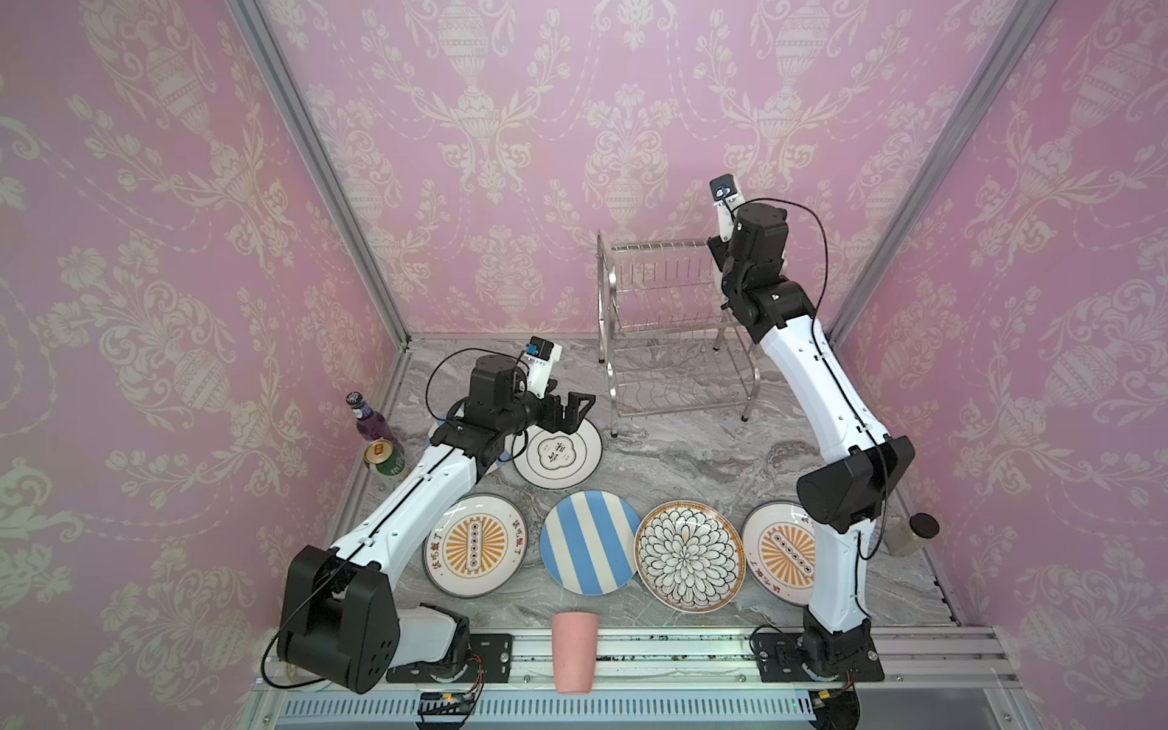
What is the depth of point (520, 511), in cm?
90.8
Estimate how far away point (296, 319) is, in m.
0.849
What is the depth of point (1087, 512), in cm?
63.4
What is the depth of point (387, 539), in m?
0.456
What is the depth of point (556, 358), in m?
0.728
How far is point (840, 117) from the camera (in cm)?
83.6
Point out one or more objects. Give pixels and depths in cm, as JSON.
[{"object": "blue cream striped plate front", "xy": [590, 542], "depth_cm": 88.1}, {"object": "purple drink bottle", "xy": [371, 424], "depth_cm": 89.5}, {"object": "black white flower pattern plate", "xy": [690, 555], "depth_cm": 86.0}, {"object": "pink cup", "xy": [575, 637], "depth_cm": 72.3}, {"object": "aluminium front rail", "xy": [677, 679], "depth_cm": 74.6}, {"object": "stainless steel dish rack", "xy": [660, 350], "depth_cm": 120.8}]
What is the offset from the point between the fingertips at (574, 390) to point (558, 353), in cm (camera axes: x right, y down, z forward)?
-2.3, -6.2, -8.6
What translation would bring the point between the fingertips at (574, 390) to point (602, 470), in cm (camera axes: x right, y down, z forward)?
5.3, 17.7, 16.2
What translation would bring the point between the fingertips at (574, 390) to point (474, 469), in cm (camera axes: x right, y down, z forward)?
-11.9, 9.6, -23.6
